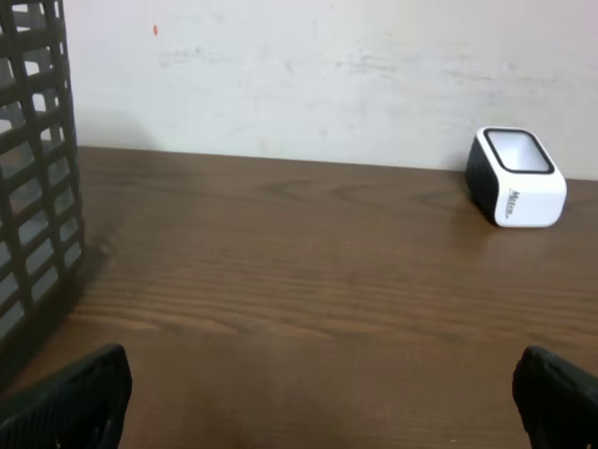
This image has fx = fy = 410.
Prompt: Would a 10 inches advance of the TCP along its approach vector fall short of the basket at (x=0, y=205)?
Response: No

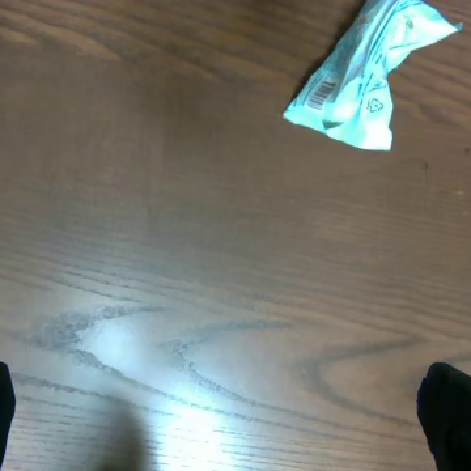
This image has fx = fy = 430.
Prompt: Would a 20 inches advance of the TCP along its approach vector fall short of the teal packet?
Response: No

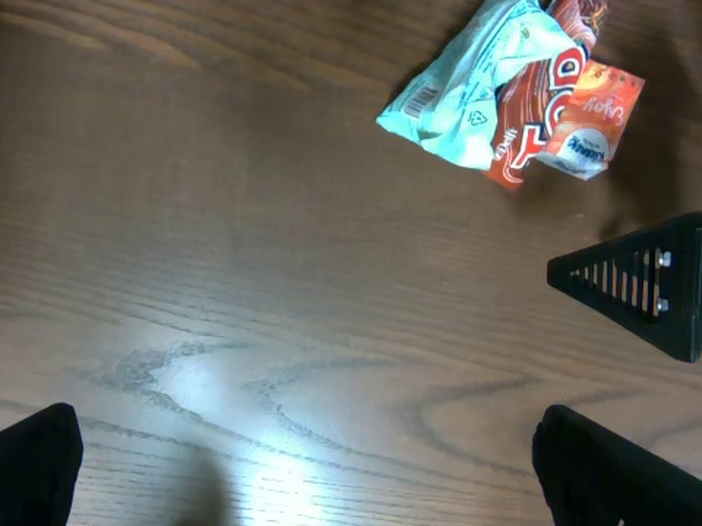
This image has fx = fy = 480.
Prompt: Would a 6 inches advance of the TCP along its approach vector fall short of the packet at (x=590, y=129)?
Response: Yes

